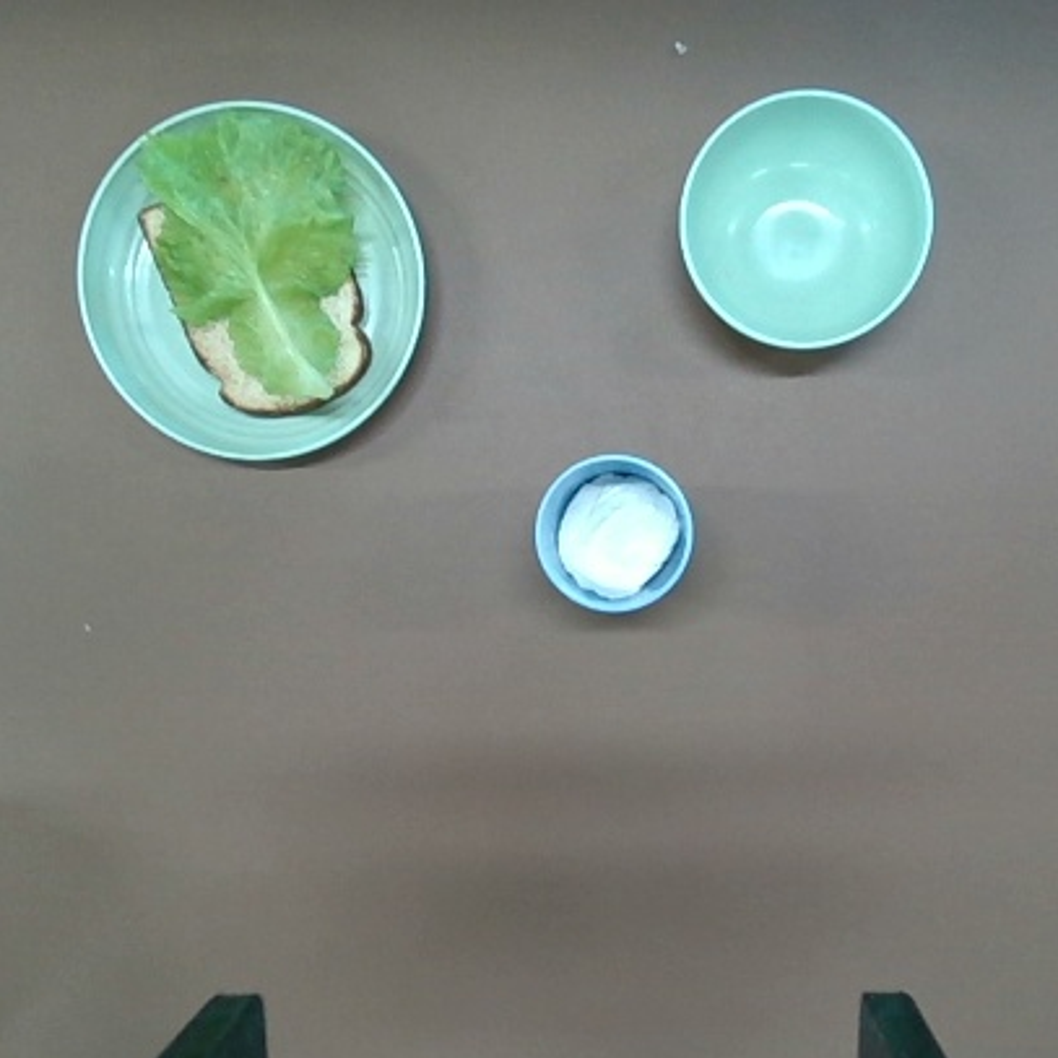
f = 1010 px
the pale green bowl at (809,196) breadth - 14 centimetres
measured depth of the pale green bowl at (809,196) - 57 centimetres
camera range to the light-blue cup at (606,466) - 54 centimetres
the light-blue cup at (606,466) breadth - 8 centimetres
